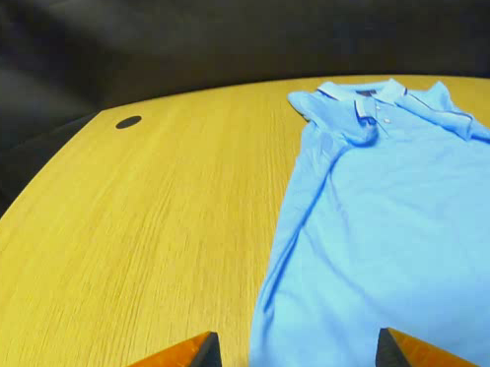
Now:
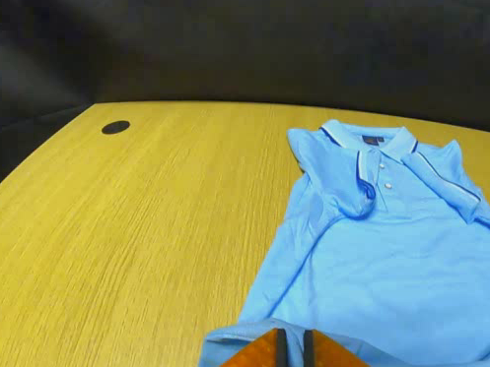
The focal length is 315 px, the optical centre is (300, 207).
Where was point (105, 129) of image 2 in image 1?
[118, 125]
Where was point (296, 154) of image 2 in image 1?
[299, 110]
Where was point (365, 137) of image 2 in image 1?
[358, 91]
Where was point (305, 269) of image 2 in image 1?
[327, 185]
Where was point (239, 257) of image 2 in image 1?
[266, 187]
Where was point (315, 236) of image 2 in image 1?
[330, 160]
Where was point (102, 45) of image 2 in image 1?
[101, 54]
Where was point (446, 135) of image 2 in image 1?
[431, 81]
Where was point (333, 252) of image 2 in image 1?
[350, 171]
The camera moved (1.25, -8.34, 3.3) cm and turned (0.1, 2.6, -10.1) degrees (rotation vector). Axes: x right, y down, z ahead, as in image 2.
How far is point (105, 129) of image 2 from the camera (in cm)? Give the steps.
In image 1: (118, 125)
Lens distortion: too large to triangulate
Depth ≈ 46.6 cm
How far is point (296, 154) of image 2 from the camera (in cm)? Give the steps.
In image 1: (299, 110)
Lens distortion: too large to triangulate
Depth ≈ 42.7 cm
